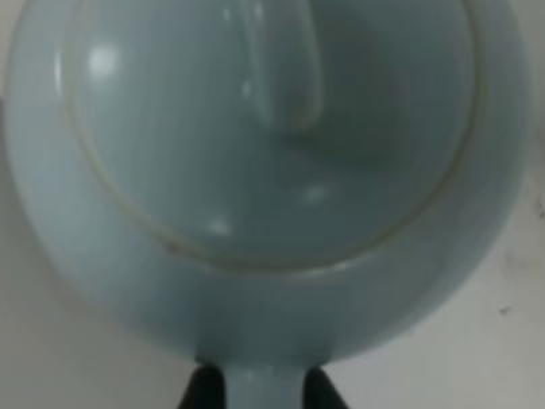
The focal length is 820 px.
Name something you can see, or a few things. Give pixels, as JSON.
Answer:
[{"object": "teapot", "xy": [265, 127]}]

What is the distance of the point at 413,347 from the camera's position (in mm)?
300

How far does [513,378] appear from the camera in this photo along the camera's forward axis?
11.08 inches

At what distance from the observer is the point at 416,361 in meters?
0.304

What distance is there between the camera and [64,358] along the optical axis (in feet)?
1.267

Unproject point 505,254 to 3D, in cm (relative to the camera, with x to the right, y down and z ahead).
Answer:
(6.9, 1.5, 24.8)

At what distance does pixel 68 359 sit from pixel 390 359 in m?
0.161

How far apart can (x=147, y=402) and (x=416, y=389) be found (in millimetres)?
149

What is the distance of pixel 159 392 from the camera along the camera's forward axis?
0.409m

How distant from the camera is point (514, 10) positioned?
200mm

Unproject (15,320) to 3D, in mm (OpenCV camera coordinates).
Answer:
(-119, 54, 378)

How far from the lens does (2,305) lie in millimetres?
377

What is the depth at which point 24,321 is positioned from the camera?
0.380 metres
